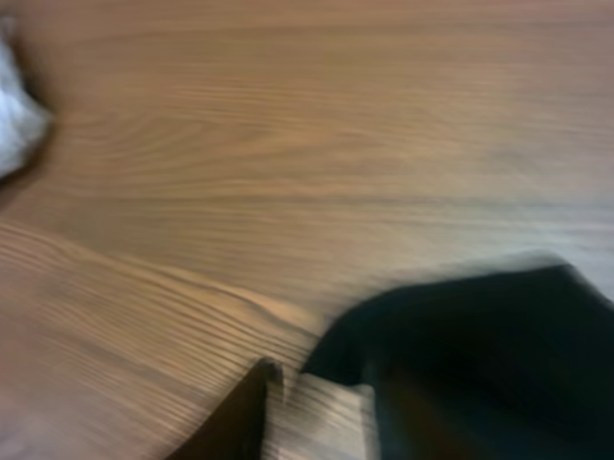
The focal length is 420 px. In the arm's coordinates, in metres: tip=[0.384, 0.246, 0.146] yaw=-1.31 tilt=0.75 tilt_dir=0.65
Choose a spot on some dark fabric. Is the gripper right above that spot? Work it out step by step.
Dark fabric: pixel (549, 378)
Spot straight below the gripper: (409, 355)
Error right in the image ≈ 0.069 m
Error up in the image ≈ -0.009 m
Image right, in the arm's axes = (cos(yaw), sin(yaw)) = (cos(-1.31), sin(-1.31)) = (0.258, -0.966)
Image up, in the arm's axes = (-sin(yaw), cos(yaw)) = (0.966, 0.258)
Move = error right × image right + error up × image up = 0.069 × (0.258, -0.966) + (-0.009) × (0.966, 0.258) = (0.009, -0.069) m
Goal = tip + move = (0.384, 0.246) + (0.009, -0.069) = (0.393, 0.177) m
Length of the move = √(0.009² + (-0.069)²) = 0.070 m
Lined up (within 0.02 m)? 0.070 ≥ 0.02, so no
